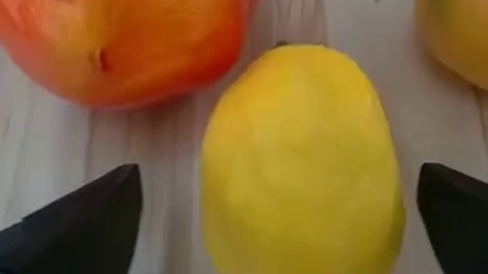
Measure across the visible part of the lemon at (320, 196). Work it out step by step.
Physical span: about 4.3 cm
Opposite edges: (203, 200), (401, 194)
Span in the image = sqrt((401 - 203)^2 + (200 - 194)^2) = 198 px
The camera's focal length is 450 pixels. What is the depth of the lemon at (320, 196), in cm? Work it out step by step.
Depth = focal length * physical span / span in the image = 450 * 4.3 / 198 = 9.8 cm
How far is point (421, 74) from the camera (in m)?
0.145
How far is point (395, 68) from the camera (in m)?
0.146
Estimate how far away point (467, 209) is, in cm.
8.6
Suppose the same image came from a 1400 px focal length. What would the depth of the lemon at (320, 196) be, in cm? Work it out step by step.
Depth = focal length * physical span / span in the image = 1400 * 4.3 / 198 = 30.4 cm
